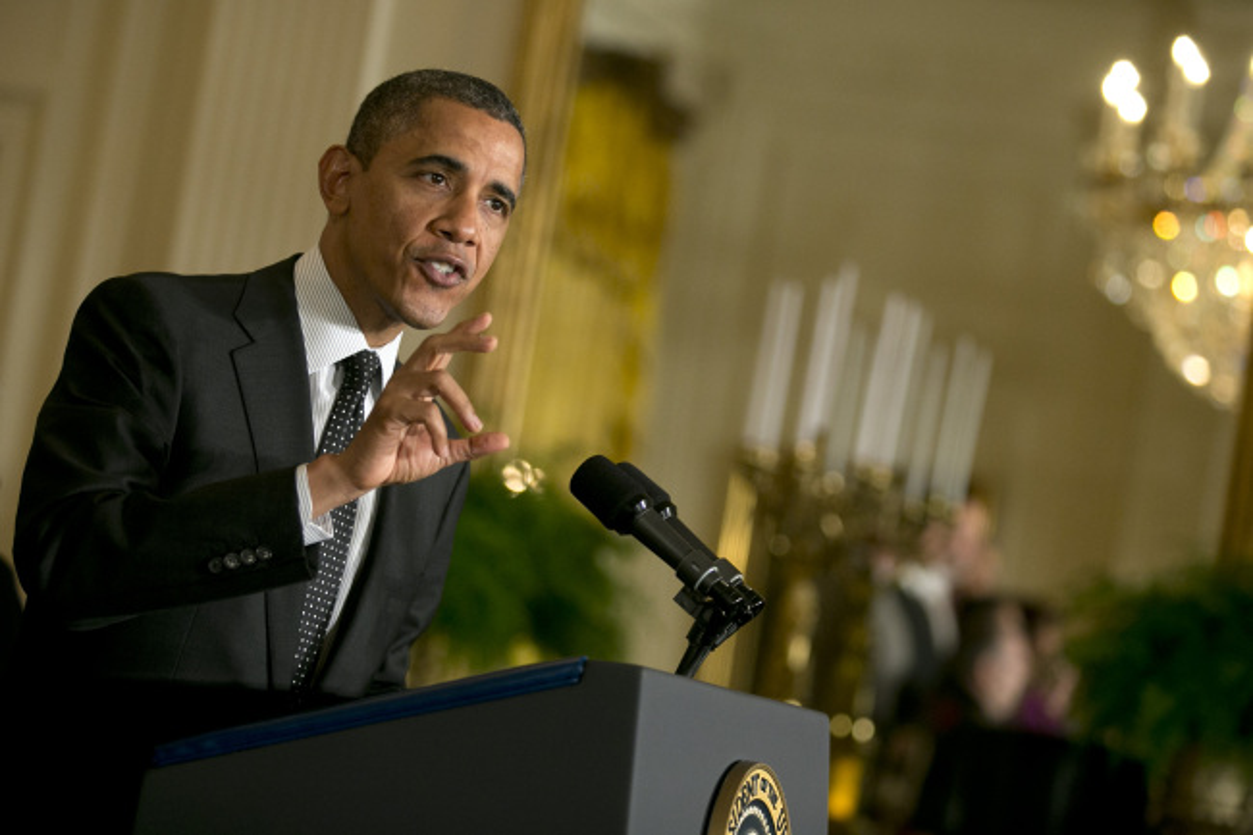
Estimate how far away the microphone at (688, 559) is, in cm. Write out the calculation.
Edge pixels: (573, 473), (728, 640)
Real size across the view ≈ 20.0 cm
Size in pixels = √((728 - 573)² + (640 - 473)²) = 228 px
Focal length ≈ 2900 px
Distance from the camera = focal length · real size / size in pixels = 2900 · 20.0 / 228 = 254.4 cm
